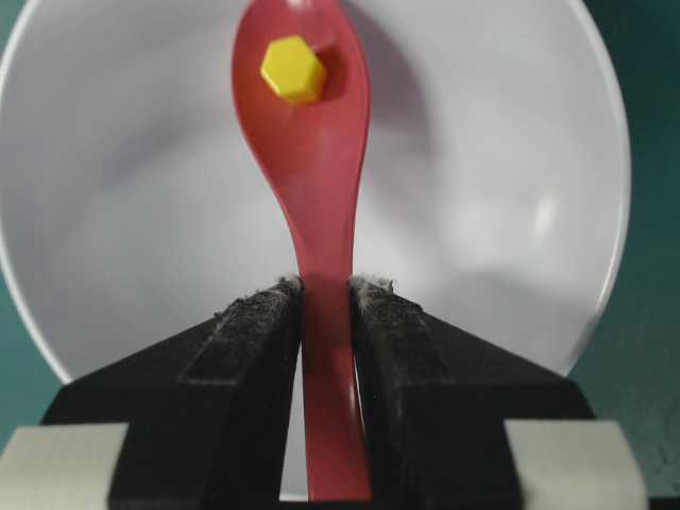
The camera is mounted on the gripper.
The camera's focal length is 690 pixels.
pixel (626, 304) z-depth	22.1cm
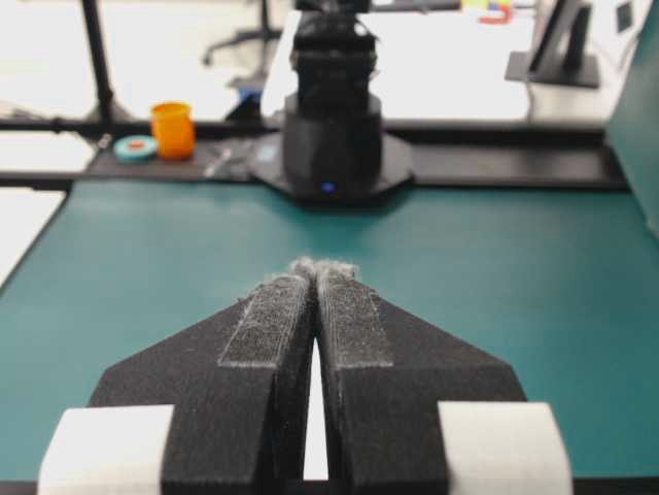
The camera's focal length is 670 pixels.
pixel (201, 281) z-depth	65.6cm
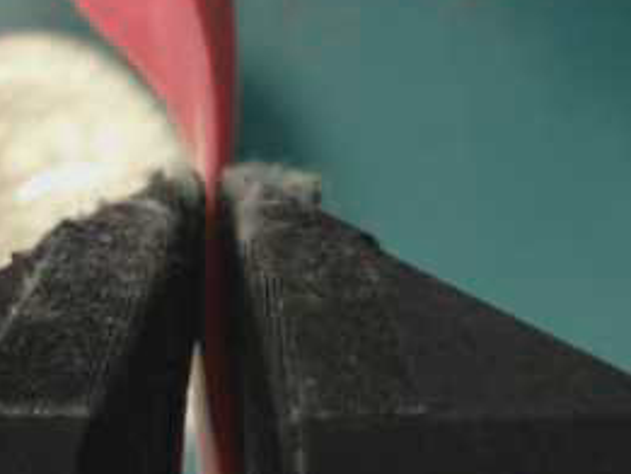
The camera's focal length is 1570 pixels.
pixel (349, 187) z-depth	31.8cm
